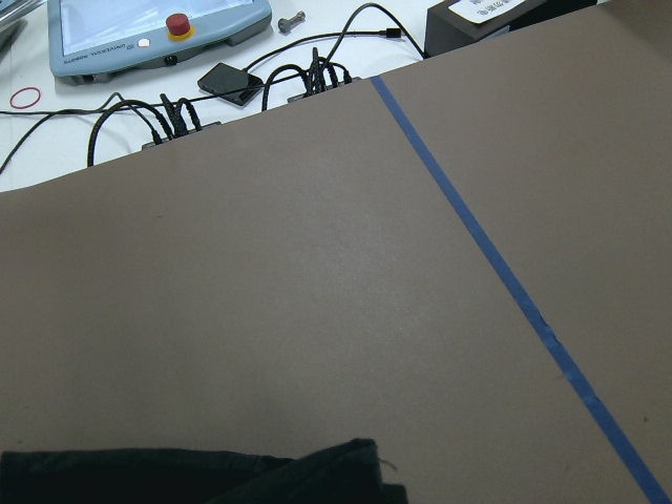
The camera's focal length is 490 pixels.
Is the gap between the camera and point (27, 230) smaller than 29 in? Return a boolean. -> True
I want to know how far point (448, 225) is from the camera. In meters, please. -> Approximately 0.357 m.
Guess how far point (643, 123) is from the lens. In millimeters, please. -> Depth: 400 mm.
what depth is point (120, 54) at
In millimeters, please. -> Close to 637 mm.
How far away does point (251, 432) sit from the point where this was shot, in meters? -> The depth is 0.285 m.
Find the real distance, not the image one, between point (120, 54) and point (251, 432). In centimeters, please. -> roughly 55.8 cm
